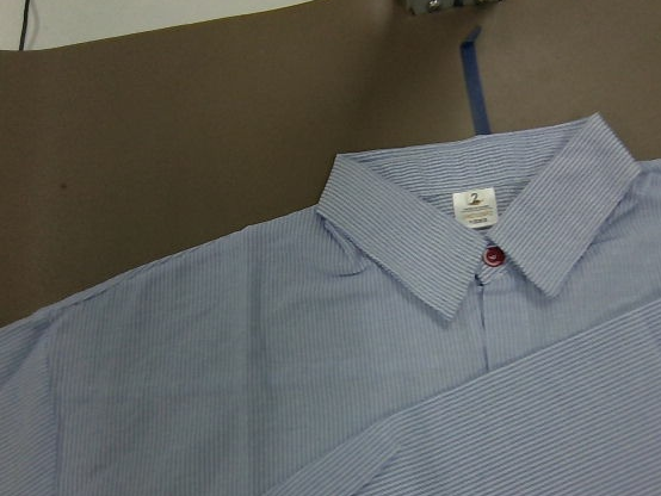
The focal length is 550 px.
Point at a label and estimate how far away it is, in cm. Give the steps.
Location: (475, 210)
Opposite edges: (455, 211), (495, 206)
Size in the image = √((495 − 455)² + (211 − 206)²) = 40 px
Real size ≈ 2.5 cm
Distance = focal length × real size / size in the image = 550 × 2.5 / 40 = 34.4 cm
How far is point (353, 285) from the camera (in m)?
0.327
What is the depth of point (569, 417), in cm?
29.1
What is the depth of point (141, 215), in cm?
35.0
